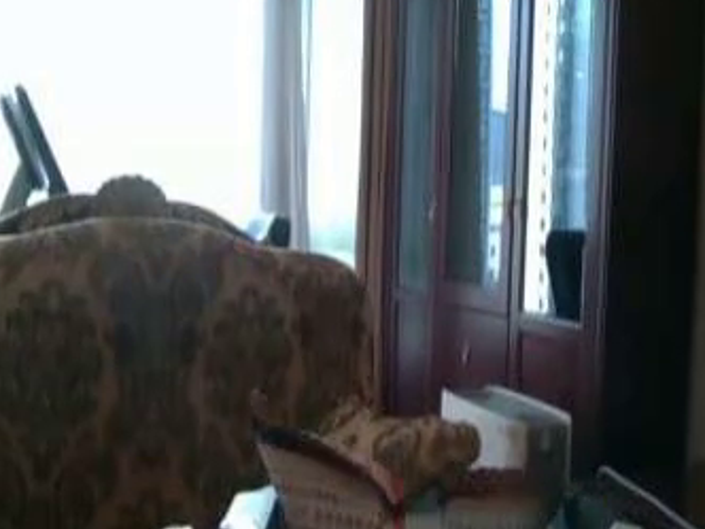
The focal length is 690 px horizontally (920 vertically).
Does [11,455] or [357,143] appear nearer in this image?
[11,455]

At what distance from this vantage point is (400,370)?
3353 mm

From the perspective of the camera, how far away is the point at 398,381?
334.8 centimetres

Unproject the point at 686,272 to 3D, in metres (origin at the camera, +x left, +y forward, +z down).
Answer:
(-1.133, 2.284, 0.020)

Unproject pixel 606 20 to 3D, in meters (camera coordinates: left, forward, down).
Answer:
(-0.798, 2.140, -0.574)

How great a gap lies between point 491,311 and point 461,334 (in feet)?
0.718

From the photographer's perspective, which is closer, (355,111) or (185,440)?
(185,440)

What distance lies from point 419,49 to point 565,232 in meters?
1.259

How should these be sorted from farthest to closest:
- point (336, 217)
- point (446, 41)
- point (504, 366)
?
point (336, 217)
point (446, 41)
point (504, 366)

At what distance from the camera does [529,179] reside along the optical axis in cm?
249.2

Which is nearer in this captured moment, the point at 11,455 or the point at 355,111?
the point at 11,455

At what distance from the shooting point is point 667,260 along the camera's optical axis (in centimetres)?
224.4

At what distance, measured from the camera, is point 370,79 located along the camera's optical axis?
3.561 meters

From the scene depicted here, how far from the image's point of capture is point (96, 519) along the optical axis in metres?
1.253

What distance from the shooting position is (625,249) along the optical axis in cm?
216.6

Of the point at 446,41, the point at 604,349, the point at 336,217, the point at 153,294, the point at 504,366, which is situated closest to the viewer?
the point at 153,294

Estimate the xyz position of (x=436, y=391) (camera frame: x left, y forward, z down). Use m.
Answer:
(-0.375, 3.011, 0.416)

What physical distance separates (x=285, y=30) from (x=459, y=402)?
1870mm

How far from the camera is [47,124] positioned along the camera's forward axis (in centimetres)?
327.1

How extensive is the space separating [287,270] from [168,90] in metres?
2.217

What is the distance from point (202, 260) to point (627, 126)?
1414 mm

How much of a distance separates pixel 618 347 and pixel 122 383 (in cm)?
154.9

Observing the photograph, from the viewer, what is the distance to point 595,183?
2.159 m
